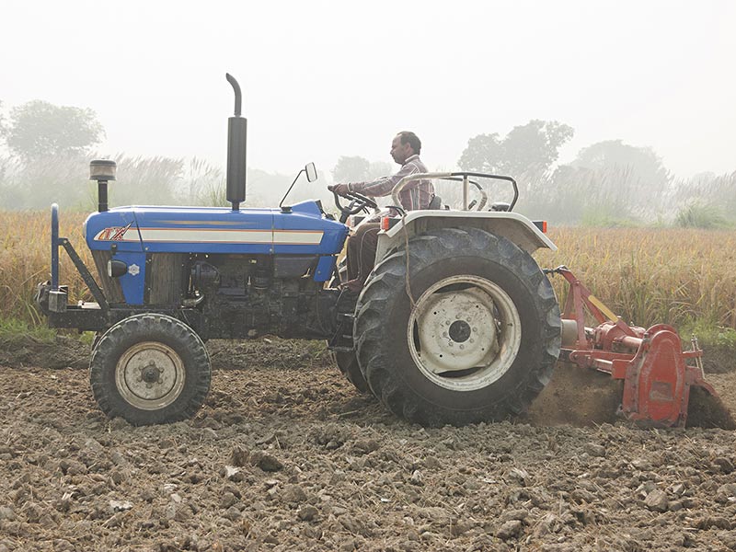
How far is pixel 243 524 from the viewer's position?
3130 mm

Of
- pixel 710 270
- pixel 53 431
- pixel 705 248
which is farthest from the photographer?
pixel 705 248

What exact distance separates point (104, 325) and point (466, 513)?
2819 mm

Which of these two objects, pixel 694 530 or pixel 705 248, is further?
pixel 705 248

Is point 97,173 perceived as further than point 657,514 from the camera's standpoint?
Yes

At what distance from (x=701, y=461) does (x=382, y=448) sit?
5.31 ft

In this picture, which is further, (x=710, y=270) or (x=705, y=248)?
(x=705, y=248)

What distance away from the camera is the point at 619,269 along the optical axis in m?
8.45

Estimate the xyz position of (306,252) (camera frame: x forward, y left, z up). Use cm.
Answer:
(524, 40, 15)

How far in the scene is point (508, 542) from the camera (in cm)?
309

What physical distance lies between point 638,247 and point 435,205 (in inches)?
227

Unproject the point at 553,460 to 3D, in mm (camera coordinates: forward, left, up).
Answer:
(4123, -950, -945)

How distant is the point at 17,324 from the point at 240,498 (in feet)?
15.4

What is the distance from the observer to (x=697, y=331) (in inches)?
311

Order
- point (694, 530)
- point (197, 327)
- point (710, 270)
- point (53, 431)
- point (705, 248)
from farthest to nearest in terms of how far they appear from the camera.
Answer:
point (705, 248) → point (710, 270) → point (197, 327) → point (53, 431) → point (694, 530)

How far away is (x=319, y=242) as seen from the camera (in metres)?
5.26

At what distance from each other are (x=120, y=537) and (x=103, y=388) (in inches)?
69.4

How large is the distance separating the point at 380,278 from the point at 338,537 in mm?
1918

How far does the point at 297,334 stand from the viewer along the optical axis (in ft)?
17.5

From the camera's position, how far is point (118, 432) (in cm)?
441

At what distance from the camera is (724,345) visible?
7.67 metres

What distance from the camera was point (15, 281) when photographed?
24.9 ft

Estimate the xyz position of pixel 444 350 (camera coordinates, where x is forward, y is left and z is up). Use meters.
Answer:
(4.90, -0.47, -0.45)
